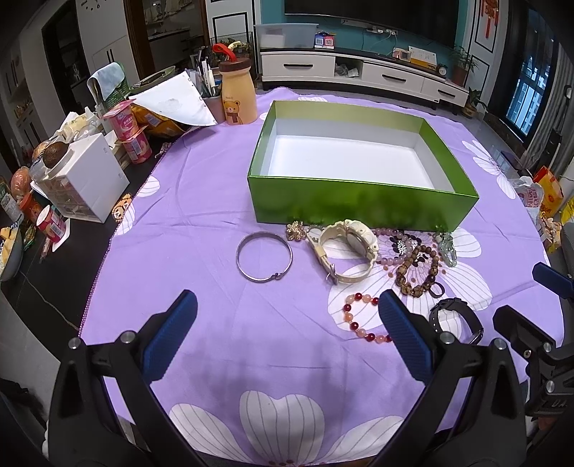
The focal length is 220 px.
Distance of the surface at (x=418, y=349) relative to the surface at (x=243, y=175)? ~0.307 m
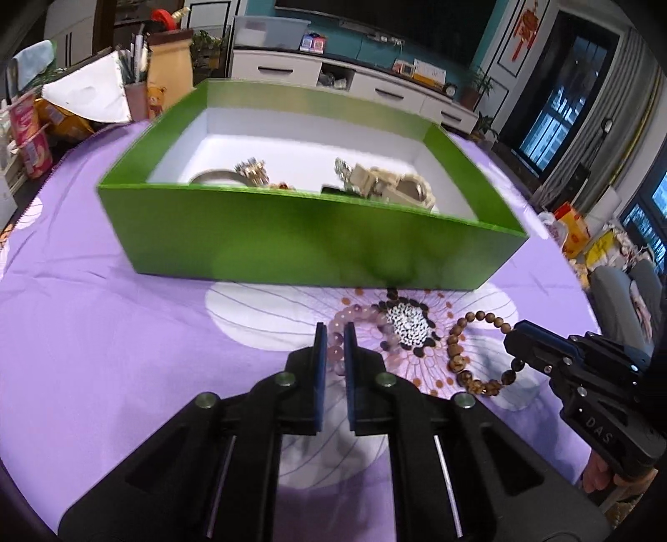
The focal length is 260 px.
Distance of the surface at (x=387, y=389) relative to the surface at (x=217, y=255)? ~0.108 m
